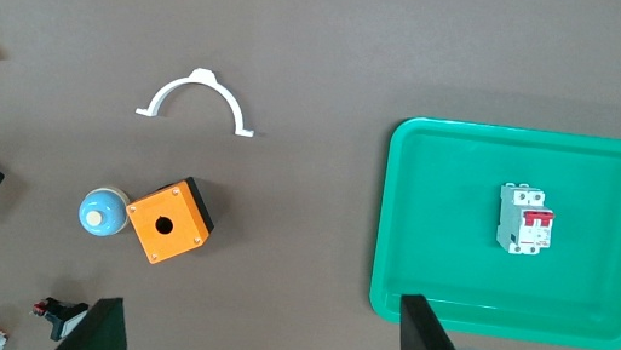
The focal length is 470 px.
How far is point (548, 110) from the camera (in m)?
0.581
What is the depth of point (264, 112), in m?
0.605
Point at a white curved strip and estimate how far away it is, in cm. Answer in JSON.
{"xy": [202, 76], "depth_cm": 59.0}
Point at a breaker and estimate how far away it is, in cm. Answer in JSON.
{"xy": [525, 217], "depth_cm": 52.8}
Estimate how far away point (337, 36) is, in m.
0.589
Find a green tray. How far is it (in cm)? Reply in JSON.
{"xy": [574, 294], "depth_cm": 60.3}
